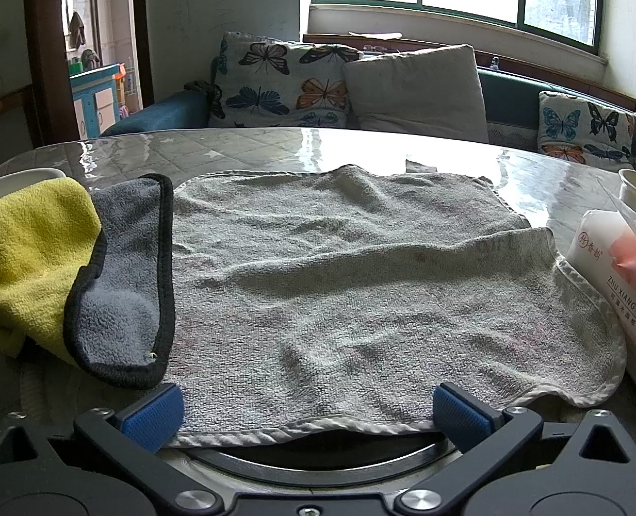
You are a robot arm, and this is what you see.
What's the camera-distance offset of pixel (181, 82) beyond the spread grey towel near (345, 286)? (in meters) The difference in camera distance, pixel (181, 82) minus the spread grey towel near (345, 286), is 1.500 m.
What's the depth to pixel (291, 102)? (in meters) The photo places pixel (291, 102) at a depth of 1.429 m.
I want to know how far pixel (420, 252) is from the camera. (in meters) In camera coordinates, pixel (420, 252) has a depth of 0.209 m.
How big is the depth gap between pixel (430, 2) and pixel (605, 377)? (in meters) The front-to-back separation from pixel (605, 377) back to pixel (430, 2) is 1.828 m.
